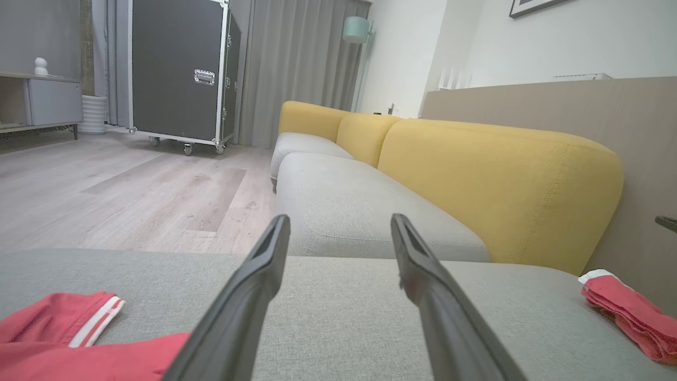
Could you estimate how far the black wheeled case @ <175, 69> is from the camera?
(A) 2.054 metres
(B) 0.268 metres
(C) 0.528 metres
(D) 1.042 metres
(A) 2.054 metres
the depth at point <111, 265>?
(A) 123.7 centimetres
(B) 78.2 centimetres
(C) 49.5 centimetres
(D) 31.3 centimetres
(D) 31.3 centimetres
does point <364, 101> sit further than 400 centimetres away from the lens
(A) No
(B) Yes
(A) No
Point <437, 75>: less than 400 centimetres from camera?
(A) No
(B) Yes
(B) Yes
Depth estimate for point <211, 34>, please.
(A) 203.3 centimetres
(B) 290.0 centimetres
(A) 203.3 centimetres
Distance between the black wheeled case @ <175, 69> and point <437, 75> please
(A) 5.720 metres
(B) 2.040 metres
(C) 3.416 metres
(B) 2.040 metres
